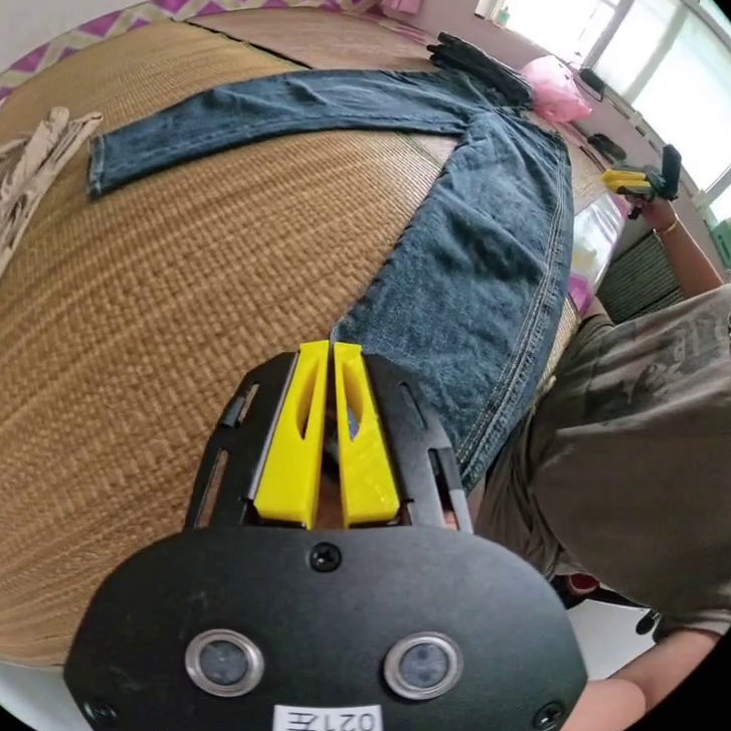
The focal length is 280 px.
(1) I'm trying to figure out if the spot at pixel (381, 566) or the spot at pixel (529, 157) is closer to the camera. Which?
Solution: the spot at pixel (381, 566)
(2) The spot at pixel (85, 300) vs the spot at pixel (203, 120): is the first one farther from the camera? (Y/N)
Solution: N
(3) Give the depth of the spot at pixel (215, 307) relative to the camera.
Solution: 20.9 cm
(4) How far away does the spot at pixel (549, 407) sit from the point where this was shot?
Solution: 46.1 cm
(5) distance from camera to the spot at pixel (199, 368)?
Solution: 19.4 cm
(6) How long would a straight line from the spot at pixel (85, 300) to the spot at pixel (381, 566) be?
Solution: 30.3 cm
(7) Taking depth into account, what's the distance between the spot at pixel (215, 307) and the spot at pixel (203, 120)?
Solution: 30.6 cm
